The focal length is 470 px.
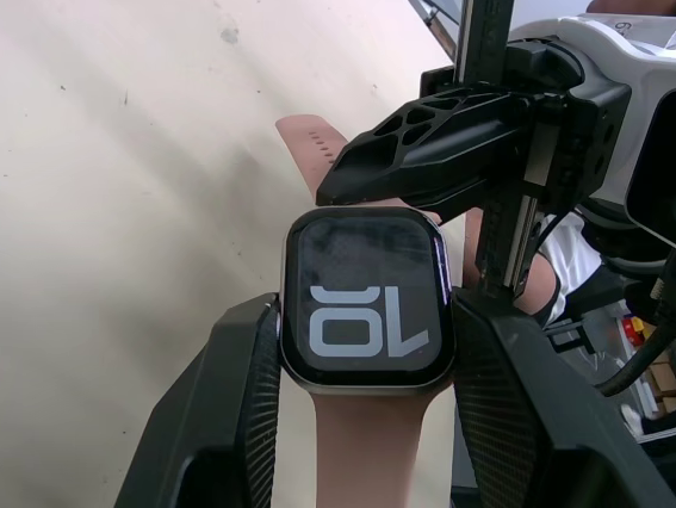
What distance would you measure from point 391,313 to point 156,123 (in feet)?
0.489

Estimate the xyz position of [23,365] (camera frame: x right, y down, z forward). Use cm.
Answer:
(-8.2, 2.9, 11.8)

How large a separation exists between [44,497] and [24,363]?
0.111 feet

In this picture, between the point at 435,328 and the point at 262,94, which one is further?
the point at 262,94

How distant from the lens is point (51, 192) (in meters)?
0.145

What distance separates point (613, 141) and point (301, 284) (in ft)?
0.359

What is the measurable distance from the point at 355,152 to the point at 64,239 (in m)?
0.094

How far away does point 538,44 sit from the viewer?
14.7cm

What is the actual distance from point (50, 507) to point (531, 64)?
17.3 centimetres

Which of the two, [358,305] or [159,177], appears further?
[159,177]

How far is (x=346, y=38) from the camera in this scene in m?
0.401

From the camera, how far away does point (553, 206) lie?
5.18 inches

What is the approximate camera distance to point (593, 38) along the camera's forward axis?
0.485 ft

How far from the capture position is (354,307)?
9.2 centimetres

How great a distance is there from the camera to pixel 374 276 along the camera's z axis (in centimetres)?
9.5

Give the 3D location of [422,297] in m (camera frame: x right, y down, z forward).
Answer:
(0.017, 0.009, 0.093)

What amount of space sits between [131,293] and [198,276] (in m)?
0.029

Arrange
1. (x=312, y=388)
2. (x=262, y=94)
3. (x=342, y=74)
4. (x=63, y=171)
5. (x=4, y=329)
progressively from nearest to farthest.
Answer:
(x=312, y=388), (x=4, y=329), (x=63, y=171), (x=262, y=94), (x=342, y=74)

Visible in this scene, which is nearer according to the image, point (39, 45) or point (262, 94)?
point (39, 45)

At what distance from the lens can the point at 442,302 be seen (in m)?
0.093

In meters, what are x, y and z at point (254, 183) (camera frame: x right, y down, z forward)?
(-0.041, -0.034, 0.224)

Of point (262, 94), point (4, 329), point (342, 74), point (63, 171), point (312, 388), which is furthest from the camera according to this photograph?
point (342, 74)

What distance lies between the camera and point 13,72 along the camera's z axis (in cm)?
15.4
